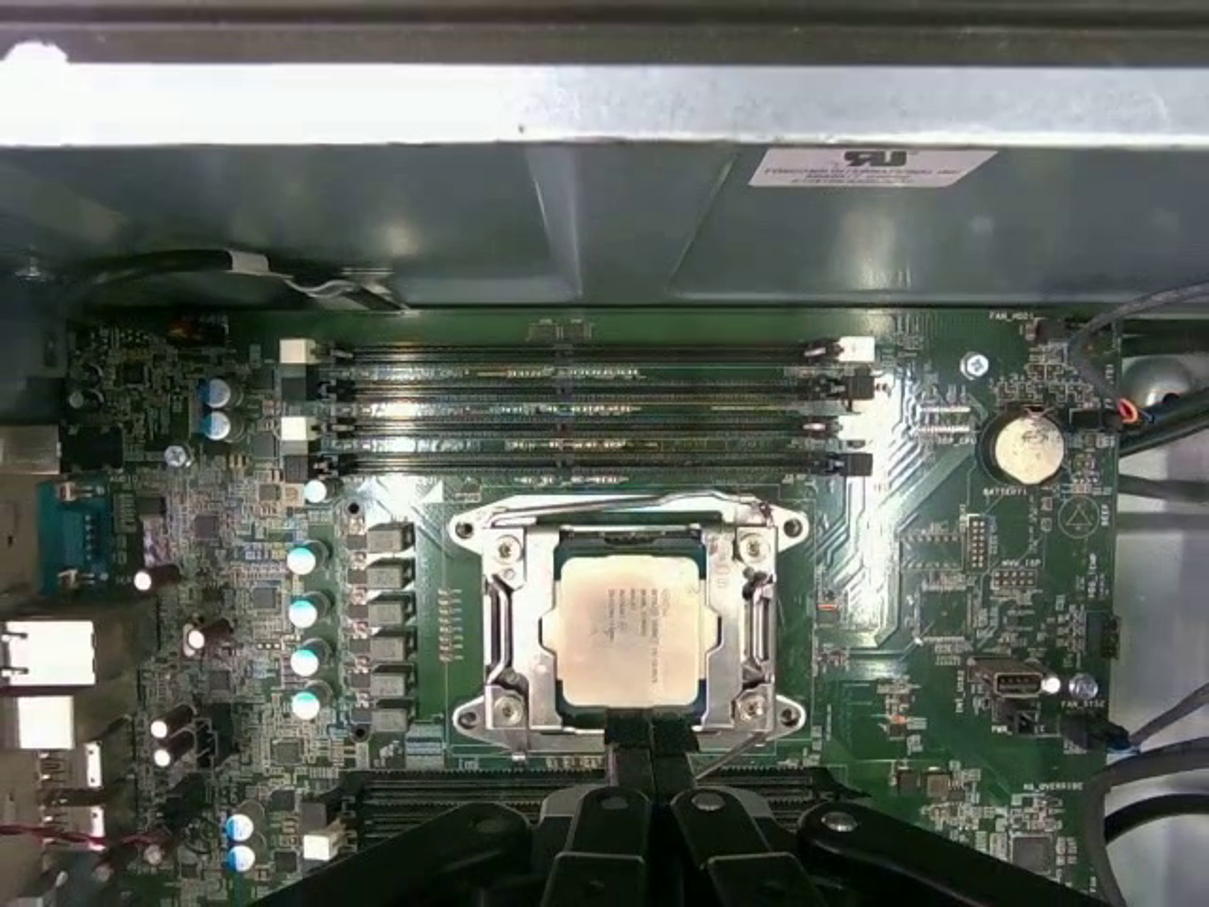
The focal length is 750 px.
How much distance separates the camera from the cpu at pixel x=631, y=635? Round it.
Approximately 21 centimetres.
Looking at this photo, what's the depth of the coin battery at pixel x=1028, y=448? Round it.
About 21 centimetres from the camera.
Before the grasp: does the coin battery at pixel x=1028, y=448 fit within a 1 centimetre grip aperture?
no
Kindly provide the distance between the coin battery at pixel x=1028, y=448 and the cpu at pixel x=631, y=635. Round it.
About 13 centimetres, straight-line.
